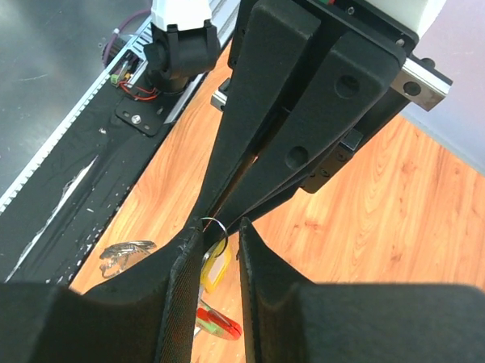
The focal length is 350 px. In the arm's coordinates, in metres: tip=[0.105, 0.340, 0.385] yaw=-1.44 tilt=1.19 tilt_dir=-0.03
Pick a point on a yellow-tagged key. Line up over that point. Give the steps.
Yellow-tagged key: at (214, 269)
Spot straight below the gripper: (219, 225)
Gap right in the picture ≈ 0.005 m
Gap up in the picture ≈ -0.018 m
Picture right, in the arm's axes = (cos(yaw), sin(yaw)) = (cos(-1.44), sin(-1.44)) = (0.130, -0.991)
Picture up, in the arm's axes = (-sin(yaw), cos(yaw)) = (0.991, 0.130)
Move = gap right × picture right + gap up × picture up = 0.005 × (0.130, -0.991) + (-0.018) × (0.991, 0.130) = (-0.017, -0.007) m
Goal = tip + move = (0.105, 0.340) + (-0.017, -0.007) = (0.088, 0.333) m
Distance to move = √((-0.017)² + (-0.007)²) = 0.018 m
Lined up before moving (within 0.02 m)? 0.018 < 0.02, so yes
